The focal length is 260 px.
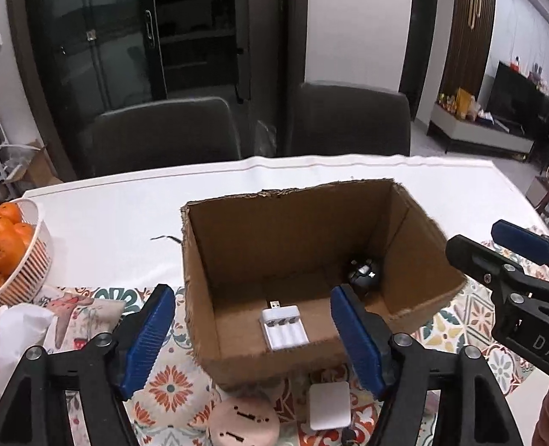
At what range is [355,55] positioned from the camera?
1100 mm

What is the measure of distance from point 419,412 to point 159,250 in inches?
15.37

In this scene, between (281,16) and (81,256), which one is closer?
(81,256)

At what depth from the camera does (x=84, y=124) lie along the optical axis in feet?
3.899

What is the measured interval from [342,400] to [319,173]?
16.31 inches

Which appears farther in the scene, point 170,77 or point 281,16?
point 170,77

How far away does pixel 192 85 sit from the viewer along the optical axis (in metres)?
1.385

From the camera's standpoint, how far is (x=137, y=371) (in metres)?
0.061

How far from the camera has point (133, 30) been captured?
34.85 inches

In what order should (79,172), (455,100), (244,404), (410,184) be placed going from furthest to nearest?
(455,100) → (79,172) → (410,184) → (244,404)

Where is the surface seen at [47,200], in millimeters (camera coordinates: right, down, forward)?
(-527, -53, 443)

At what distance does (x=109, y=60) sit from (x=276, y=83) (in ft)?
3.123

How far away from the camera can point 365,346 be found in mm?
75

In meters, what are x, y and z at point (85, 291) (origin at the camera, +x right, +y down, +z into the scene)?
(-0.280, 0.105, 0.308)

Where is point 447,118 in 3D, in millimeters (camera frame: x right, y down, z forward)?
(1668, -976, 1957)

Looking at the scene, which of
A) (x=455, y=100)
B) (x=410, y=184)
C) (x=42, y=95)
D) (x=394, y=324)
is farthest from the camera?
(x=455, y=100)

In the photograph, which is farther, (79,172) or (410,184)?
(79,172)

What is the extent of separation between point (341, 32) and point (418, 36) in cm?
200.4

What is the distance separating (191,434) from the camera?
0.203m

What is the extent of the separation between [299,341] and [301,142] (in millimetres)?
570

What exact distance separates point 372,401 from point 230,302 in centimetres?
21.4

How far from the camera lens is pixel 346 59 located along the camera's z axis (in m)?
1.113

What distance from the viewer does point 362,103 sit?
0.671 m
